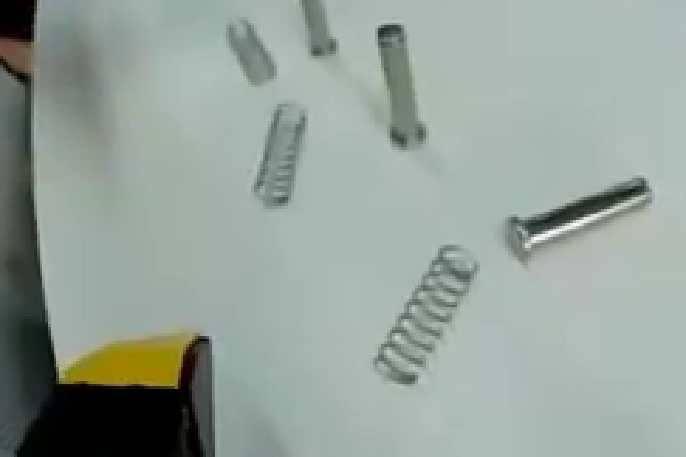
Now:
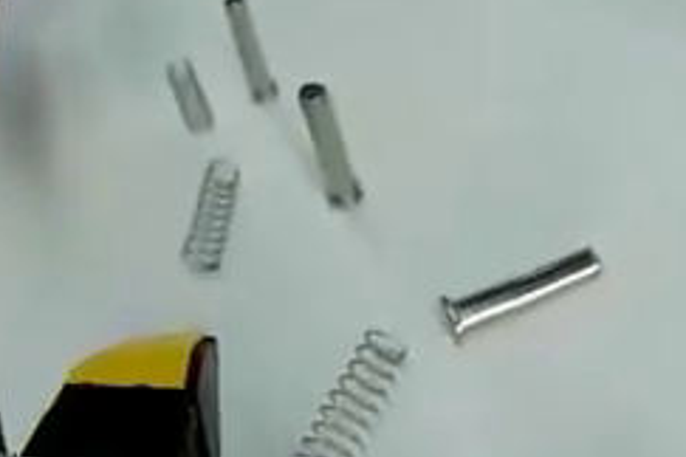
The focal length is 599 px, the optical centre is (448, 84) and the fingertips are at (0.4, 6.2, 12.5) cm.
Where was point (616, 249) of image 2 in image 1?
[664, 183]
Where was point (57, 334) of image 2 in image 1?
[116, 280]
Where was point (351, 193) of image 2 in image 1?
[415, 133]
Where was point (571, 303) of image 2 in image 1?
[627, 229]
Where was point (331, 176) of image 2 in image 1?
[398, 116]
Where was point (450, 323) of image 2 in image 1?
[519, 240]
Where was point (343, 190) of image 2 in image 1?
[407, 131]
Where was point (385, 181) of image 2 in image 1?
[446, 123]
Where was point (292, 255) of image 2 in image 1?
[358, 187]
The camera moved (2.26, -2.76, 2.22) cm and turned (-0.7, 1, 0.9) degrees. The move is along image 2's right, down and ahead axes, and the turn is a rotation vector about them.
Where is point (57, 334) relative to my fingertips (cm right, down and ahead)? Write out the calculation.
Match in image 1: (116, 280)
Lens distortion: too large to triangulate
Depth by eye ≈ 20.1 cm
Right of the camera ≈ -16.9 cm
Down from the camera ≈ 10.8 cm
Offset = (right, down, depth) - fingertips = (-16.9, 10.8, 20.1) - (0.4, 6.2, 12.5) = (-17.3, 4.6, 7.6) cm
Is that point where the fingertips would close? no
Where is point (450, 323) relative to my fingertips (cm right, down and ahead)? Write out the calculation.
Match in image 1: (519, 240)
Lens distortion: too large to triangulate
Depth by eye ≈ 20.3 cm
Right of the camera ≈ 0.1 cm
Down from the camera ≈ 8.6 cm
Offset = (right, down, depth) - fingertips = (0.1, 8.6, 20.3) - (0.4, 6.2, 12.5) = (-0.3, 2.4, 7.8) cm
Is that point where the fingertips would close? no
